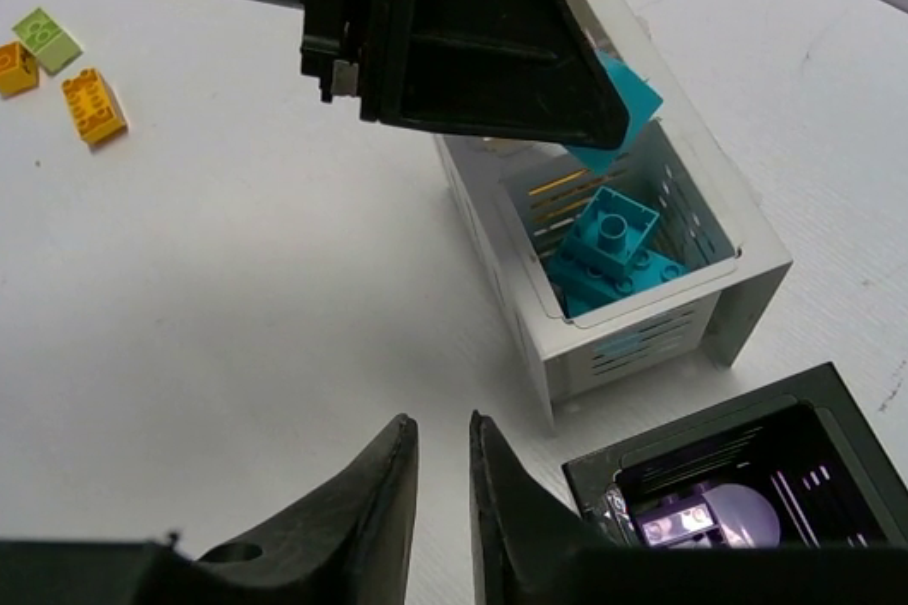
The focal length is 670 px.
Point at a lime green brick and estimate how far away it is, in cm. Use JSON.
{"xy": [38, 33], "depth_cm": 55.3}
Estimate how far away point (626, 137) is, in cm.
22.2
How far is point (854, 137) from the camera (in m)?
0.42
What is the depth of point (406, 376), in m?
0.41
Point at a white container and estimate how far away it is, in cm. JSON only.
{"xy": [523, 192], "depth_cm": 31.0}
